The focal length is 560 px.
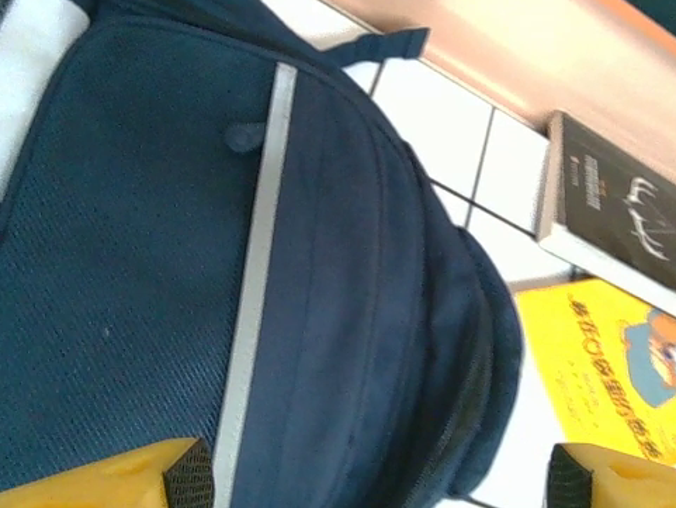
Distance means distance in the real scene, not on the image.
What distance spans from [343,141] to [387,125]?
0.038 metres

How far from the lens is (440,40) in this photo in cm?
43.9

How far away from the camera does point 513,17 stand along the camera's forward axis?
0.409 meters

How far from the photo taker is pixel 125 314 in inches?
8.97

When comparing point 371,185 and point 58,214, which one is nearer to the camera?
point 58,214

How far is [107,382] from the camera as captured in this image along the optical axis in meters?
0.218

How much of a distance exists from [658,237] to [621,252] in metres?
0.060

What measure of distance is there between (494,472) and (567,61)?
31.1 cm

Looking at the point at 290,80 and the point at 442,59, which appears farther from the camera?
the point at 442,59

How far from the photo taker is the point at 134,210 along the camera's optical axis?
241 millimetres

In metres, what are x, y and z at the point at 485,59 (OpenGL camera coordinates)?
(0.119, 0.156, -0.444)

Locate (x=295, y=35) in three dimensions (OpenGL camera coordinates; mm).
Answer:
(-23, 122, -315)

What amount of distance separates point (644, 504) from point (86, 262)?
215 millimetres

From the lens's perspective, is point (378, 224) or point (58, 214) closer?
point (58, 214)

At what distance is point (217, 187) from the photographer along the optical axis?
258mm

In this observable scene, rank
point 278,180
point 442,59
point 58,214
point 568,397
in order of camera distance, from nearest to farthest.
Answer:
point 58,214 → point 278,180 → point 568,397 → point 442,59

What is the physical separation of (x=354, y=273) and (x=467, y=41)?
262 millimetres

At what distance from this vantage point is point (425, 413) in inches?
10.32

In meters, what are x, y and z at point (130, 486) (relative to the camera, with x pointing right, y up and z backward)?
(-0.028, -0.031, -0.075)

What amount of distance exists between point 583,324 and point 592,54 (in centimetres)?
20.6

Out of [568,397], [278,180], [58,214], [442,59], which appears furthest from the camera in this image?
[442,59]

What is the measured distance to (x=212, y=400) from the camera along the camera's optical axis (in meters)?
0.231

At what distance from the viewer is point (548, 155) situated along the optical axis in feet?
1.489
